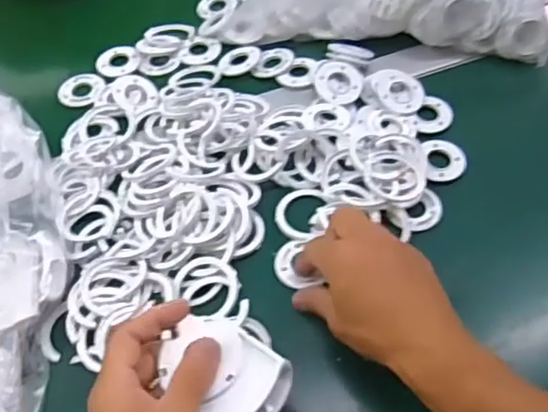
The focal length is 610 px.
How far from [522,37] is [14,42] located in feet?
2.47

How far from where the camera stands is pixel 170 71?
2.039 ft

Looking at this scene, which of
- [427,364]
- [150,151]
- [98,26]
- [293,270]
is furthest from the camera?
[98,26]

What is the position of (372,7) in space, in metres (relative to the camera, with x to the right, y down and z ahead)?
(0.098, -0.196, 0.586)

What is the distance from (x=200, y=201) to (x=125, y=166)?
97 millimetres

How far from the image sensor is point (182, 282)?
1.542 ft

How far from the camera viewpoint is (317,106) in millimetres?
558

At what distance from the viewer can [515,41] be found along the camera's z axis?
1.878 feet

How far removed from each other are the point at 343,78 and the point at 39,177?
28.6 centimetres

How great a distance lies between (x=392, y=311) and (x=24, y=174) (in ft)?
1.12

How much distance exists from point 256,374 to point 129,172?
0.766ft

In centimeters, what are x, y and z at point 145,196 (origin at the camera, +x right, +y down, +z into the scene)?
(-10.7, -0.8, 51.2)

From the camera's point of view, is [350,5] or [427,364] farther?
[350,5]

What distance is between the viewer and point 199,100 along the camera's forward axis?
566mm

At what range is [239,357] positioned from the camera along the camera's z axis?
38.7 cm

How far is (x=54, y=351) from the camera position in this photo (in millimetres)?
456

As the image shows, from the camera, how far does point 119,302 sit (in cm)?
46.3

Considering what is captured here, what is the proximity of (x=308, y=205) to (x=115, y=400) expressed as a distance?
0.724ft

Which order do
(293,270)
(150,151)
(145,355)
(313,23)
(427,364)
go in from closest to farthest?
1. (427,364)
2. (145,355)
3. (293,270)
4. (150,151)
5. (313,23)

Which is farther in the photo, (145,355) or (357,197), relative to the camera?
(357,197)

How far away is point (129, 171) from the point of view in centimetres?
53.2

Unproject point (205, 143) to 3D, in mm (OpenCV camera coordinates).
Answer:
(-60, -56, 539)

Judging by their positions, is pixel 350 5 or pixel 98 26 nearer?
pixel 350 5
